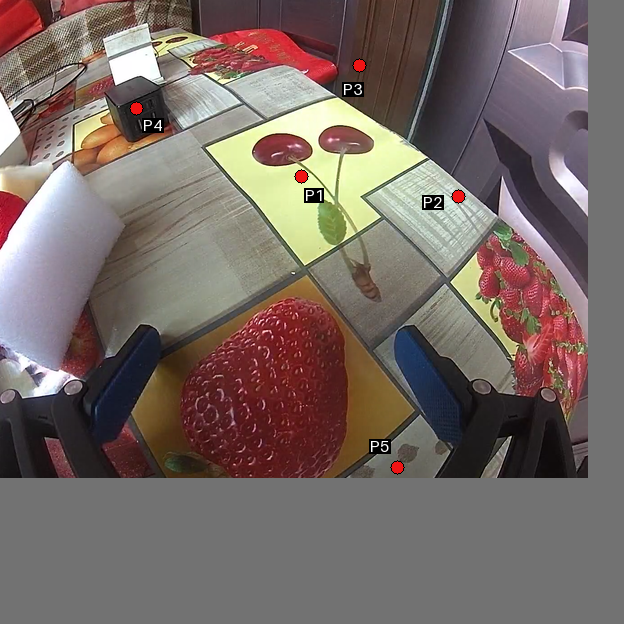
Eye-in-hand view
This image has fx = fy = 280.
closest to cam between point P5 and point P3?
Point P5
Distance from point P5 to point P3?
About 397 millimeters
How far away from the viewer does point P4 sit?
About 173 millimeters
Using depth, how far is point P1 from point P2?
About 100 millimeters
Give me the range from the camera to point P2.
About 153 millimeters
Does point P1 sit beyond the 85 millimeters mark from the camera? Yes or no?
Yes
